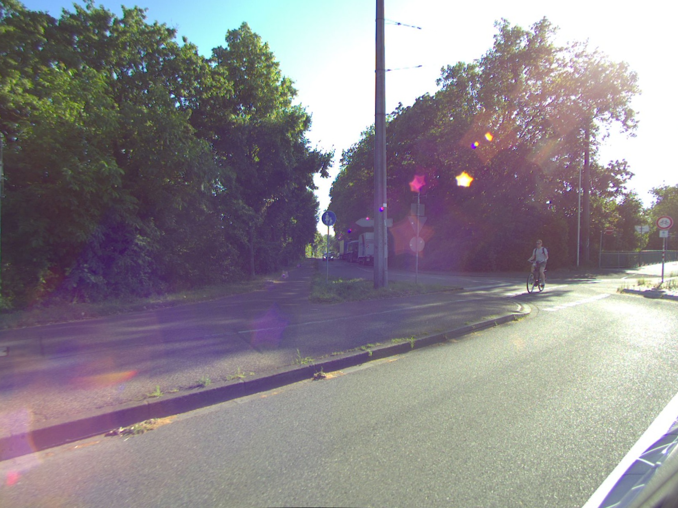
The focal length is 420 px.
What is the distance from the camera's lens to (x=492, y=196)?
3314cm

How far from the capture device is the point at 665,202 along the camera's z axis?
81.4 metres

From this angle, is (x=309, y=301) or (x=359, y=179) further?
(x=359, y=179)

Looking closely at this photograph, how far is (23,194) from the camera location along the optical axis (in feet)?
26.5

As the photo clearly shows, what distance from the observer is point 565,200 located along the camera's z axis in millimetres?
34029

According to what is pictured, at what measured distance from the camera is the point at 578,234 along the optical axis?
33732 mm

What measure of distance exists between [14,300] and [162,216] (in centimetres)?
452

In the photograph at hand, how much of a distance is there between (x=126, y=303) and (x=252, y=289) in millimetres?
5353

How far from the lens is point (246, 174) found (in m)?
17.4

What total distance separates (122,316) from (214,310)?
1.84 metres

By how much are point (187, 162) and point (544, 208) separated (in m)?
33.4

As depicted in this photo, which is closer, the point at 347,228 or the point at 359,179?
the point at 359,179

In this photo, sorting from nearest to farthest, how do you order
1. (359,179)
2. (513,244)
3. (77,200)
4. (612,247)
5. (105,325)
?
(105,325), (77,200), (513,244), (612,247), (359,179)

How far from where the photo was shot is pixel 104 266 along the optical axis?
36.0 feet

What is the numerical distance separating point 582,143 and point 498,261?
11430 millimetres

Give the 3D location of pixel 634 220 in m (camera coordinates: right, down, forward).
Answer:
(25.81, -2.85, 38.72)

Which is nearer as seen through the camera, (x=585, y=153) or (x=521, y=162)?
(x=521, y=162)

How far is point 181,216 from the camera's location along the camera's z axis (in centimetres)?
1565

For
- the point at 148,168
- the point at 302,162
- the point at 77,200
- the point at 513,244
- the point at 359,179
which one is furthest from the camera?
the point at 359,179

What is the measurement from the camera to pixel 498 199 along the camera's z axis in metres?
32.5

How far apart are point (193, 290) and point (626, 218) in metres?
36.3

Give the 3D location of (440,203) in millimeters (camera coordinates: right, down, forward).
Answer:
(8754, -4236, 37278)

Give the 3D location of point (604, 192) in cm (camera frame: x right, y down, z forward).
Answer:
(2201, -496, 3657)
